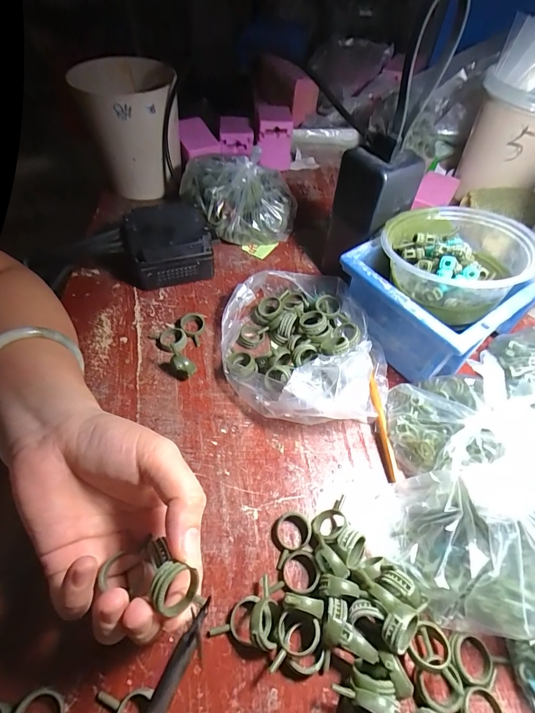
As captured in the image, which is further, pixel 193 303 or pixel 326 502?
pixel 193 303

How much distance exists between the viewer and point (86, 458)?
19.4 cm

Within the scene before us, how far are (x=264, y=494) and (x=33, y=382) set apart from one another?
0.561ft

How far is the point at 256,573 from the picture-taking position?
22.8 cm

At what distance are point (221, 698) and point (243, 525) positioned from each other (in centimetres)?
8.7

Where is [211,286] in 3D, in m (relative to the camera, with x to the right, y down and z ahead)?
(-0.060, -0.075, 0.381)

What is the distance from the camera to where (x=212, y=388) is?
30.7 centimetres

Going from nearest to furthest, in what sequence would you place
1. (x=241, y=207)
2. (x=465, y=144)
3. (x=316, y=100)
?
(x=241, y=207)
(x=465, y=144)
(x=316, y=100)

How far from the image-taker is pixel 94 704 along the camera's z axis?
0.624 feet

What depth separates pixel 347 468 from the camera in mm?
272

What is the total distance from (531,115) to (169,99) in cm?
39.3

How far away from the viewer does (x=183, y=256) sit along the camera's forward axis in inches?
13.72

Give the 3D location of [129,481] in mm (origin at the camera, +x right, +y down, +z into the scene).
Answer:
(-74, 67, 193)

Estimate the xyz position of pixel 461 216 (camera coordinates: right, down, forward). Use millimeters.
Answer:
(168, -121, 310)

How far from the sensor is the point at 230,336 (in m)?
0.33

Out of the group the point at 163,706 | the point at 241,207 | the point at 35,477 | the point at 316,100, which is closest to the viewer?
the point at 163,706

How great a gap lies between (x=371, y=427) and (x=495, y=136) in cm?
39.9

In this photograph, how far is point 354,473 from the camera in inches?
10.58

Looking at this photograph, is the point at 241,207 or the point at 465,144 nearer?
the point at 241,207

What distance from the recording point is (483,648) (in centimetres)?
20.8

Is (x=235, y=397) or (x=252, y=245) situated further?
(x=252, y=245)

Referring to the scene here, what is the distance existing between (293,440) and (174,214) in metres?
0.26

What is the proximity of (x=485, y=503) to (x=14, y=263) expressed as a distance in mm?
404
